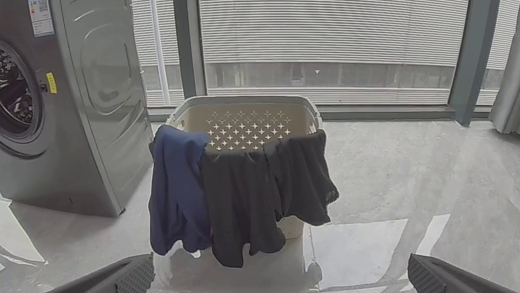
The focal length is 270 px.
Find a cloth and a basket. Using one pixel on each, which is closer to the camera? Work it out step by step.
Cloth: at (299, 169), depth ≈ 59.1 cm
Basket: at (236, 121), depth ≈ 84.0 cm
Comparison: 59.1 < 84.0
Answer: cloth
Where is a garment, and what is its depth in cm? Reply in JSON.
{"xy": [180, 217], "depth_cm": 63.1}
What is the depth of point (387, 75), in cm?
144.0
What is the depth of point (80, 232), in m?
0.737
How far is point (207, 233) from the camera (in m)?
0.667
